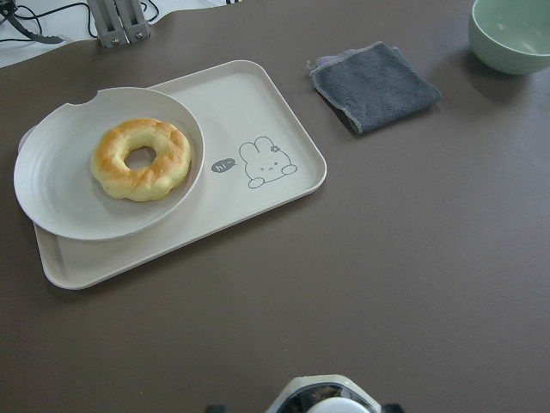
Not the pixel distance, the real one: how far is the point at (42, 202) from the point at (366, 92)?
~0.393 m.
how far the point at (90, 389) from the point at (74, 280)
~0.102 m.
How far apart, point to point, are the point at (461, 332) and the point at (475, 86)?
~0.327 m.
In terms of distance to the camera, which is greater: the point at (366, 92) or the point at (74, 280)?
The point at (366, 92).
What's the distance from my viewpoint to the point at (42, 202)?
~0.415 m.
